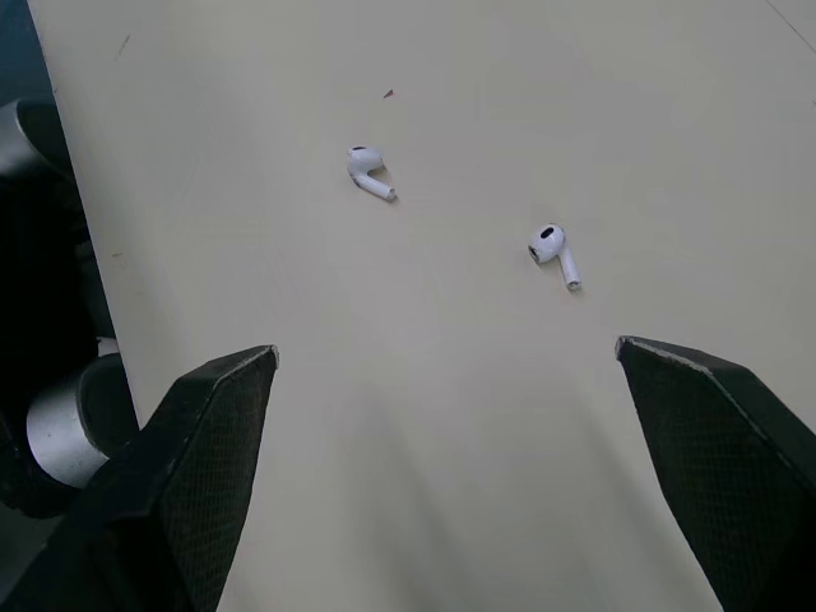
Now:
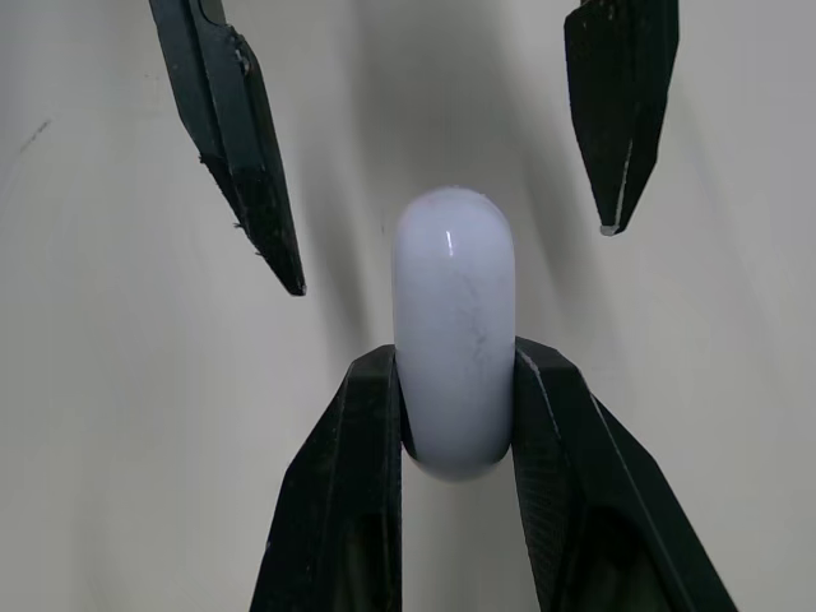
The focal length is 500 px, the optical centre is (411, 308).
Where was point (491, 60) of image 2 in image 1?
out of view
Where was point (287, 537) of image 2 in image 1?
on the gripper
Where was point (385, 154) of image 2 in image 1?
out of view
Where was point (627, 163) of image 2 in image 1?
out of view
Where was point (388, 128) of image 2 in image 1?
out of view
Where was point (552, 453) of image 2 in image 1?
on the gripper
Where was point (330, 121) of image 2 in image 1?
out of view
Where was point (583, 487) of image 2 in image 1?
on the gripper
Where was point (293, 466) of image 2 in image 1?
on the gripper
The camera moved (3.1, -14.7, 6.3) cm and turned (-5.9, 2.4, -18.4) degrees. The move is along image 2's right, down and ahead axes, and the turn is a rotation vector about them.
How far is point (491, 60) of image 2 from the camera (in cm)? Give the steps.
In image 1: out of view, so can't triangulate
Depth by eye ≈ 20.3 cm
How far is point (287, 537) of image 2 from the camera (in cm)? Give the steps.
In image 1: it moves with the camera, so can't triangulate
Depth by eye ≈ 5.8 cm
